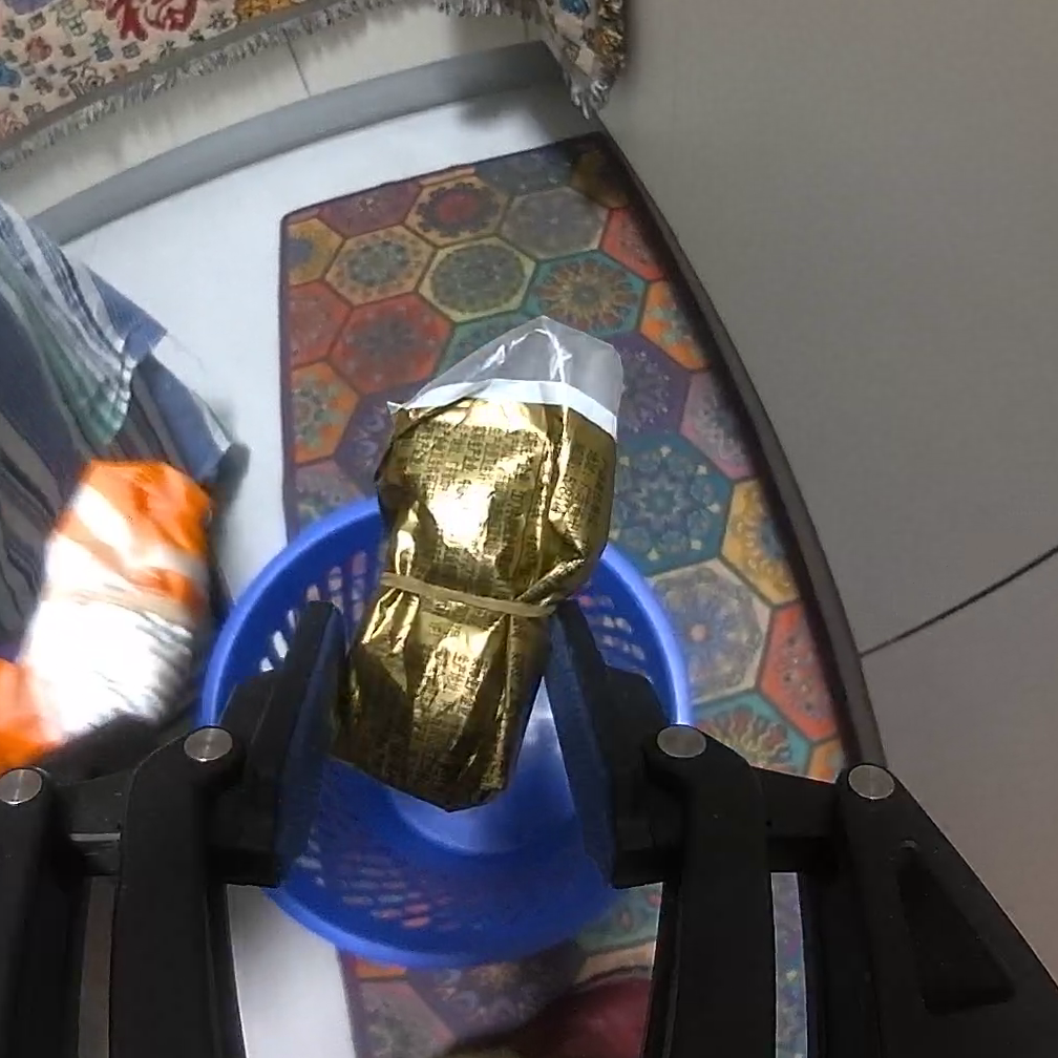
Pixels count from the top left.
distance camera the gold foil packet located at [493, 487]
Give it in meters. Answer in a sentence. Relative to the camera, the gold foil packet located at [493, 487] sits at a depth of 0.108 m.
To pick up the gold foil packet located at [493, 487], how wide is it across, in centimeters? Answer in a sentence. The gold foil packet located at [493, 487] is roughly 3.5 cm across.
